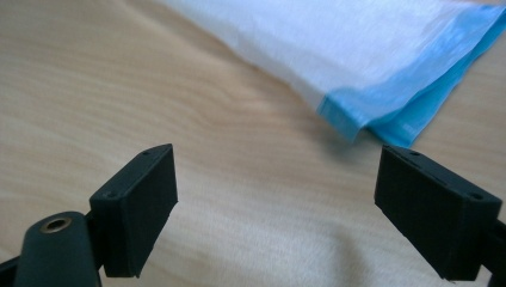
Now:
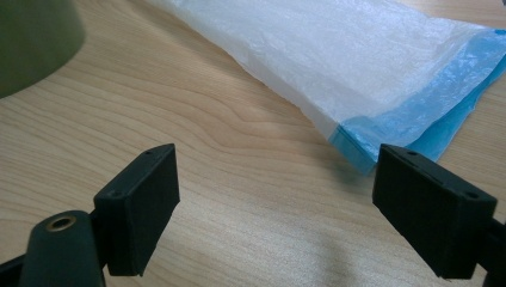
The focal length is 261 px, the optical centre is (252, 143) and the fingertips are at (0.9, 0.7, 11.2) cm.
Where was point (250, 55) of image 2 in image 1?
[240, 38]
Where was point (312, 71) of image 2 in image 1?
[300, 50]
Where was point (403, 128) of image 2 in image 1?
[390, 98]
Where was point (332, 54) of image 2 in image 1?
[322, 35]
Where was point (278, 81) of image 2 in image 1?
[267, 60]
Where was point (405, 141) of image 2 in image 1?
[390, 109]
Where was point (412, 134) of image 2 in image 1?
[398, 102]
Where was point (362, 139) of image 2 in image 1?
[348, 106]
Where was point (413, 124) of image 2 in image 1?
[399, 94]
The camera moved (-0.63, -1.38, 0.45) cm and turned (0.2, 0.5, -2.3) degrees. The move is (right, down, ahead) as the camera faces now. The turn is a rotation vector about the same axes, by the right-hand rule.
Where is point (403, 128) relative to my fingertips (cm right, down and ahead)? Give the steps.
Same point in image 1: (390, 98)
Lens distortion: small
With the camera's turn undone = (390, 98) rotated by (-0.2, -0.5, 2.3) degrees = (389, 105)
Shift in y = 105 - 128 = -23 px
Pixels from centre = 105 - 143 = -38 px
Depth = (focal length * move down - pixels from centre * move ahead) / shift = (261 * (-1.38) - (-38) * 0.45) / (-23) = (-360.18 - (-17.1)) / (-23) = -343.08 / (-23) = 14.9 cm
Right of the camera = (x - centre x) * depth / focal length = (403 - 252) * 14.9 / 261 = 8.6 cm
Down from the camera = (y - centre y) * depth / focal length = (128 - 143) * 14.9 / 261 = -0.9 cm
Offset = (right, down, depth) - fingertips = (8.6, -0.9, 14.9) - (0.9, 0.7, 11.2) = (7.7, -1.6, 3.7) cm
Between the fingers? no
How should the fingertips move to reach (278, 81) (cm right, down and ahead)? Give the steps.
Same point in image 1: (267, 60)
Lens distortion: small
With the camera's turn undone = (267, 60) rotated by (-0.2, -0.5, 2.3) degrees = (268, 62)
Shift in y = 62 - 81 = -19 px
Pixels from centre = 62 - 143 = -81 px
Depth = (focal length * move down - pixels from centre * move ahead) / shift = (261 * (-1.38) - (-81) * 0.45) / (-19) = (-360.18 - (-36.45)) / (-19) = -323.73 / (-19) = 17.0 cm
Right of the camera = (x - centre x) * depth / focal length = (278 - 252) * 17.0 / 261 = 1.7 cm
Down from the camera = (y - centre y) * depth / focal length = (81 - 143) * 17.0 / 261 = -4.0 cm
Offset = (right, down, depth) - fingertips = (1.7, -4.0, 17.0) - (0.9, 0.7, 11.2) = (0.8, -4.7, 5.8) cm
Between the fingers? no
